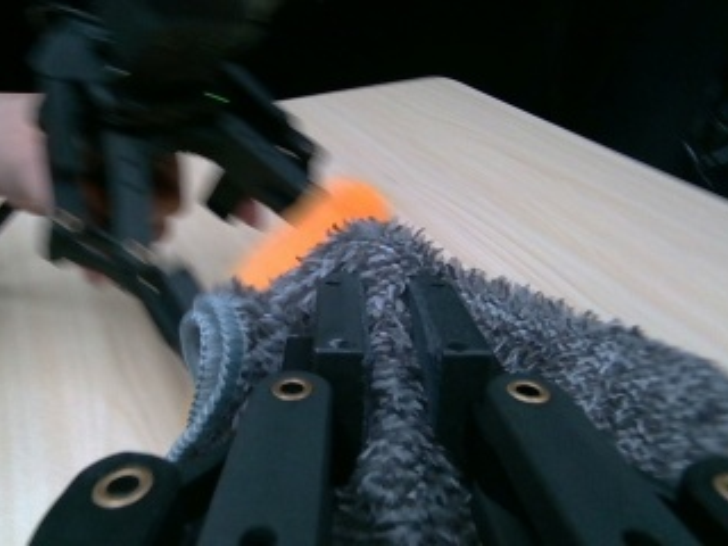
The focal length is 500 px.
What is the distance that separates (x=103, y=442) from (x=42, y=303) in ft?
0.40

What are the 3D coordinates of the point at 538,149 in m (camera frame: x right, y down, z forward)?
(0.185, -0.133, 0.541)

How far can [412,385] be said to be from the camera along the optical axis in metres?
0.09

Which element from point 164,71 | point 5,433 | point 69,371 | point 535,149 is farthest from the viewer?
point 535,149

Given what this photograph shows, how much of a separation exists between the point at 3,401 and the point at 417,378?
10.03 inches

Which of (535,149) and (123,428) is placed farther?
(535,149)

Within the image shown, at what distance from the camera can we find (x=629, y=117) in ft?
4.87

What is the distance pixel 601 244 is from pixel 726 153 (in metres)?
1.58

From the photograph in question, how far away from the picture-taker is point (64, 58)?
15.2 centimetres

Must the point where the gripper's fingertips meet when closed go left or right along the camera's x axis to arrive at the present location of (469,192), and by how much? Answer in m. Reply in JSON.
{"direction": "right", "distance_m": 0.094}

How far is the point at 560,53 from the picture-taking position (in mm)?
1430

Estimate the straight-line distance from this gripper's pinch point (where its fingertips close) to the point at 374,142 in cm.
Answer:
44.0

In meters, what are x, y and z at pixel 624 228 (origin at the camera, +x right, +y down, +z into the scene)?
(0.216, -0.037, 0.424)

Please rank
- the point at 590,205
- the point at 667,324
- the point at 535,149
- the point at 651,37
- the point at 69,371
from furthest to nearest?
the point at 651,37, the point at 535,149, the point at 590,205, the point at 667,324, the point at 69,371

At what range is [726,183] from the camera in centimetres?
164.2

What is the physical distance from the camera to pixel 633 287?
1.183 ft

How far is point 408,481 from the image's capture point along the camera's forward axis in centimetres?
7.3

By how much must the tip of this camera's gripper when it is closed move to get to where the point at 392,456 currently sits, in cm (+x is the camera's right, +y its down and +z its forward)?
(0.3, 2.1, -3.8)

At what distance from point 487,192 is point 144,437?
348 mm

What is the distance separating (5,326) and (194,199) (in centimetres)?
17.5

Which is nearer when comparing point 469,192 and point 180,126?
point 180,126

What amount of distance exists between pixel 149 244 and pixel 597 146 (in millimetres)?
535

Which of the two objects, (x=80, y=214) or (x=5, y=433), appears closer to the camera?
(x=80, y=214)

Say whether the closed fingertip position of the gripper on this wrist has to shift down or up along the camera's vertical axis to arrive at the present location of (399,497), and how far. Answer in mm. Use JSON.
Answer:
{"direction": "down", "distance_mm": 26}

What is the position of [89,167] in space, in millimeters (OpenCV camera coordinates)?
(-91, -35, 159)

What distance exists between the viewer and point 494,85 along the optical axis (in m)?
1.40

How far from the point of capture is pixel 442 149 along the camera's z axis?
52.5cm
